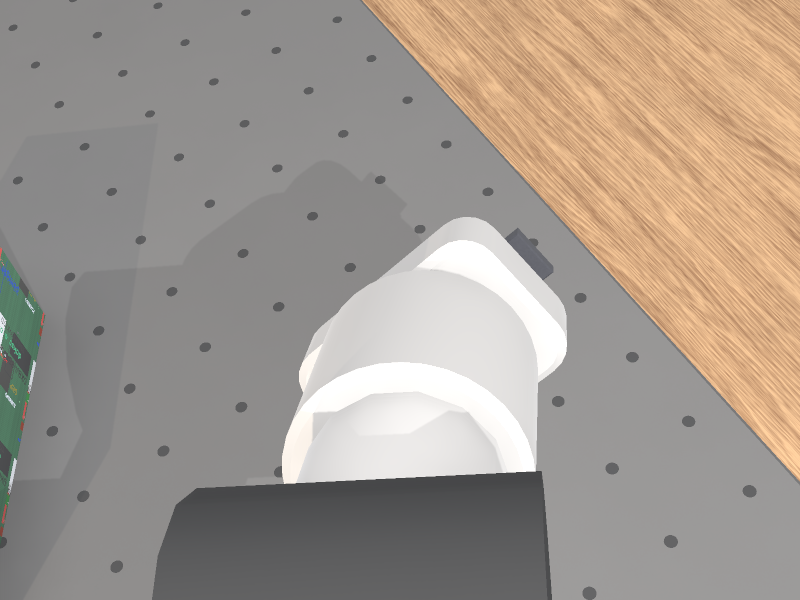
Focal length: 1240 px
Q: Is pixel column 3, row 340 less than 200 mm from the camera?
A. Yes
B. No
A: B.
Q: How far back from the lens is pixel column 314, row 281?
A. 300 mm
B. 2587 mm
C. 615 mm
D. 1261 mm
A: C.
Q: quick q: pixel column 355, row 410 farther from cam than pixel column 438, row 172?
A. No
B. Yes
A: A.
